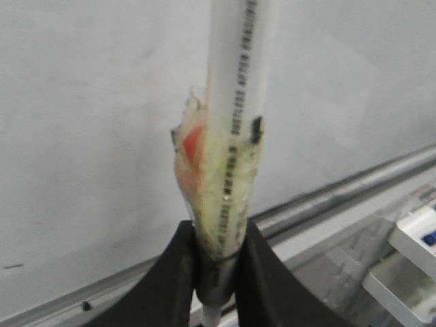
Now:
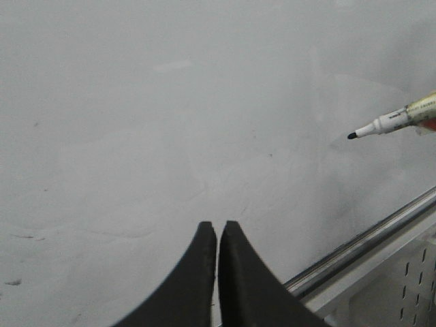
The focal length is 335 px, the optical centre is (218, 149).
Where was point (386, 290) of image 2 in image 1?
[324, 266]
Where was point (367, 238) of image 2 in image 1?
[336, 192]
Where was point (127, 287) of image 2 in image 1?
out of view
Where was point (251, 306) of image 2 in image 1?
on the gripper
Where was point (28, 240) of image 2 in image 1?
out of view
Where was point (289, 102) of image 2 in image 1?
out of view
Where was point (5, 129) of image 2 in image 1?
out of view
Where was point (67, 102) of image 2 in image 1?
out of view
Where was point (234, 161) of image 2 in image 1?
out of view
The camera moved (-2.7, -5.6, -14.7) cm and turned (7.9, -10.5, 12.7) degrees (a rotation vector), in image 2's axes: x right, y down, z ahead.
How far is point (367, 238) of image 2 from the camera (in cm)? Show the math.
Match in image 1: (336, 192)
Lens distortion: small
Without the rotation = (336, 192) rotated by (-7.9, 10.5, -12.7) degrees = (427, 208)
Disparity in x = 427 - 367 = 60 px
Pixels from centre = 427 - 218 = 209 px
Depth = (focal length · move right - pixels from centre · move ahead) / disparity = (335 · (-2.7) - 209 · (-14.7)) / 60 = (-904.5 - (-3072.3)) / 60 = 2167.8 / 60 = 36.1 cm
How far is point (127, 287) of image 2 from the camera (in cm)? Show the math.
Match in image 1: out of view, so can't triangulate
Depth ≈ 21.6 cm
